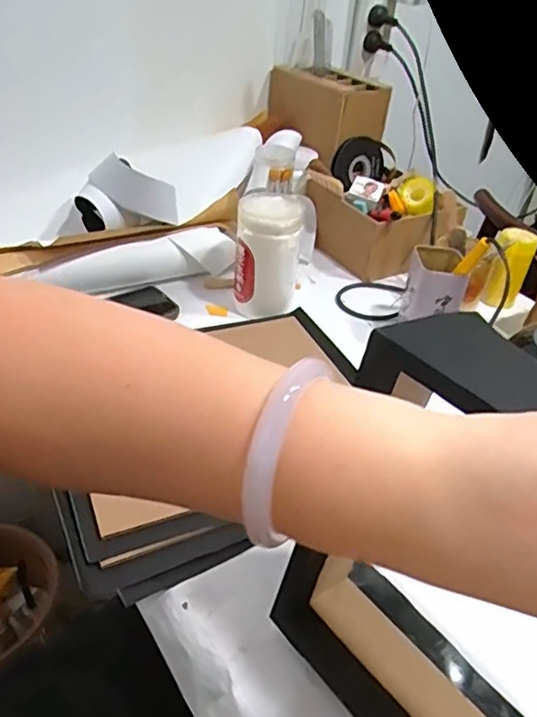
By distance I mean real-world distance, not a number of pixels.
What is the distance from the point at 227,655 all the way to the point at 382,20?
1.027 m

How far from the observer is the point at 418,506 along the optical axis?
0.715 feet

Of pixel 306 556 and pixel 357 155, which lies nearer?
pixel 306 556

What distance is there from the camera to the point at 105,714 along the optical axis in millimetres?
561

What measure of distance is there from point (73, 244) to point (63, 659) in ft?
1.512

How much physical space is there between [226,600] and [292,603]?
0.062m

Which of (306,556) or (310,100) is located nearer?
(306,556)

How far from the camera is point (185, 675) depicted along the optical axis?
0.448 m

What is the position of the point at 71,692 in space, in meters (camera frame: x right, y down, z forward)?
(-0.189, 0.321, 0.565)

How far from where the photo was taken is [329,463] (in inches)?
8.83

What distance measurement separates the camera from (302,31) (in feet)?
3.228

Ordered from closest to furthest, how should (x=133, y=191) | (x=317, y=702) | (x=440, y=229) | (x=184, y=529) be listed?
(x=317, y=702) → (x=184, y=529) → (x=133, y=191) → (x=440, y=229)

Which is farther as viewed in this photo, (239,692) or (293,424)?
(239,692)

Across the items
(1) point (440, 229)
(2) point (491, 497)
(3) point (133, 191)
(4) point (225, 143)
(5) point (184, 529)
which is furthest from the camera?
(4) point (225, 143)

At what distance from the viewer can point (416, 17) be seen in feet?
3.312

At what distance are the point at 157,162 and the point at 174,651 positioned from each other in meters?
0.709

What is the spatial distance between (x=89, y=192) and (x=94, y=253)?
0.077 metres

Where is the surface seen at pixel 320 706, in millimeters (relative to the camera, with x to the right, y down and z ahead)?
(35, 236, 400)

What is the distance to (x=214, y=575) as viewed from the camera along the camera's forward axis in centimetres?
47.8

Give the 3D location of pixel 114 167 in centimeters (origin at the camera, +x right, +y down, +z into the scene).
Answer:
(-19.3, -23.9, 73.1)

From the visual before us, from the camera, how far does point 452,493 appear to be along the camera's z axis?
0.216m

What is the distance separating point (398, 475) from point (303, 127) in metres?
0.826

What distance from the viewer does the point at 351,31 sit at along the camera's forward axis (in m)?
1.030
